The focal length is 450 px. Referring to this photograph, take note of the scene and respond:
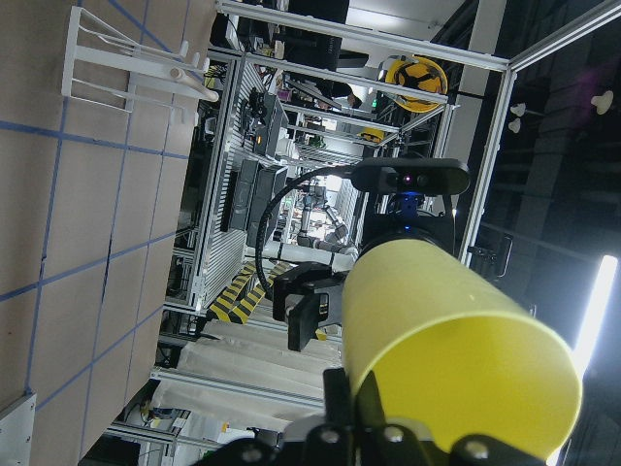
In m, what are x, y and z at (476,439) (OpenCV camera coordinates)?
(0.039, 0.049, 0.107)

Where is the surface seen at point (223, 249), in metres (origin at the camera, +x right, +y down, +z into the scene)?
(-0.472, 0.080, 2.371)

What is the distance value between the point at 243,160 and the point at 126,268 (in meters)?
1.18

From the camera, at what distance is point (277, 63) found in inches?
76.72

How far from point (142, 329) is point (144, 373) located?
0.619ft

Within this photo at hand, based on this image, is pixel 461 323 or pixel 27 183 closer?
pixel 461 323

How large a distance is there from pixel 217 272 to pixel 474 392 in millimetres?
2232

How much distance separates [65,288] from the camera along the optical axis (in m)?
0.81

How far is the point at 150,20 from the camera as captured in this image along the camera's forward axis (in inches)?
36.53

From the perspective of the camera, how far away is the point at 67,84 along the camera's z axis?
0.67 meters

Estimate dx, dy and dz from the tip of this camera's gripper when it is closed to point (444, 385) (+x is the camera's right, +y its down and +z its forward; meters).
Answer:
(0.045, 0.008, 0.036)

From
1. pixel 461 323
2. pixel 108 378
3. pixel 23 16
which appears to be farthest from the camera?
pixel 108 378

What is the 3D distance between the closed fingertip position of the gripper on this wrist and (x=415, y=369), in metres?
0.06

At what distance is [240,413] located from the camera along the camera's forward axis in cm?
245.0

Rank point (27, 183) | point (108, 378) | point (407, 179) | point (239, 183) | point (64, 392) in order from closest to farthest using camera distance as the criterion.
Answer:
point (407, 179) → point (27, 183) → point (64, 392) → point (108, 378) → point (239, 183)

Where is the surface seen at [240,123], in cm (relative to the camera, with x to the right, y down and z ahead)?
(-34.3, -52.0, 210.9)

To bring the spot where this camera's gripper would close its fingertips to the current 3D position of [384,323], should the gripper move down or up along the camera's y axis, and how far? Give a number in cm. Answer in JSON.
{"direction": "up", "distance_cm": 2.9}

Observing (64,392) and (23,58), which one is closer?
(23,58)

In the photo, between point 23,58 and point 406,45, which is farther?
point 406,45

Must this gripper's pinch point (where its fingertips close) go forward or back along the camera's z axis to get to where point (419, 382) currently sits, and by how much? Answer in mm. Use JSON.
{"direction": "forward", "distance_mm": 40}

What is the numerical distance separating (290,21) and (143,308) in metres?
0.94

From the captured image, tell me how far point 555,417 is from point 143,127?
1.02m

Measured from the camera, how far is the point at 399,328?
0.14 metres

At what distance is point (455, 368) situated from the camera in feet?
0.65

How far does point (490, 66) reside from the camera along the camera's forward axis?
1.35 metres

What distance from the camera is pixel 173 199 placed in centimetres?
132.9

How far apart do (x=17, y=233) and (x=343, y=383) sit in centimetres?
66.0
